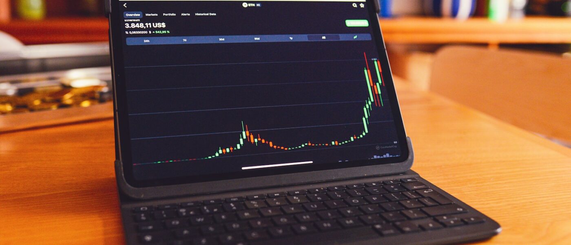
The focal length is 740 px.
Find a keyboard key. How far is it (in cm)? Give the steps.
Position in the image: (443, 209)
Edge pixels: (423, 210), (465, 209)
Span in pixels = √((465 − 423)² + (210 − 209)²) = 42 px
Physical span ≈ 3.2 cm
Depth = focal length × physical span / span in pixels = 740 × 3.2 / 42 = 56.4 cm
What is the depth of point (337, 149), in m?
0.631
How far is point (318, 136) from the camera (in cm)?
63.3
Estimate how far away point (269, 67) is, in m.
0.648
